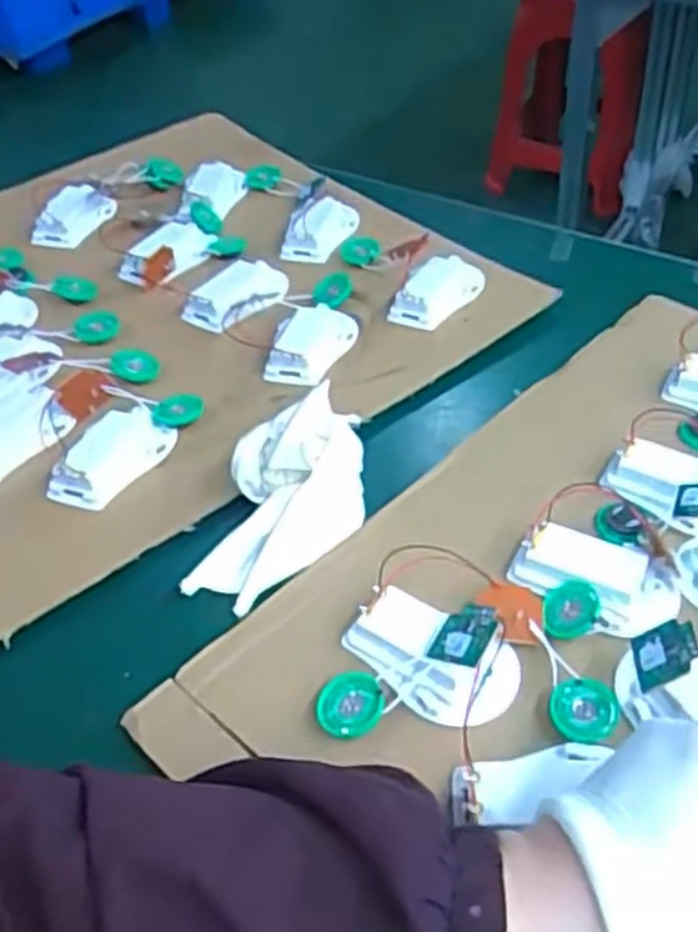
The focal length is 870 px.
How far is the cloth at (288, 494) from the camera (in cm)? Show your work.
Edge pixels: (179, 587), (363, 446)
True size ≈ 11.9 cm
Apparent size = √((363 − 179)² + (587 − 446)²) = 232 px
Distance = focal length × true size / apparent size = 870 × 11.9 / 232 = 44.6 cm
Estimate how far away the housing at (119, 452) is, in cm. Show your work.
Edge pixels: (46, 497), (151, 411)
True size ≈ 7.6 cm
Apparent size = √((151 − 46)² + (497 − 411)²) = 136 px
Distance = focal length × true size / apparent size = 870 × 7.6 / 136 = 48.6 cm
